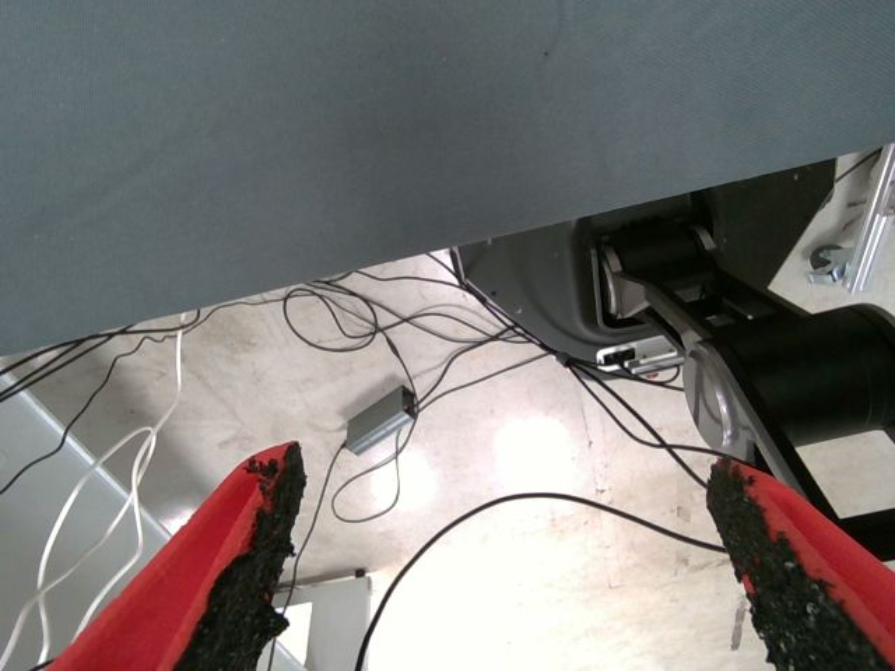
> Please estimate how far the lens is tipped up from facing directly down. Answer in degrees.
Approximately 36 degrees.
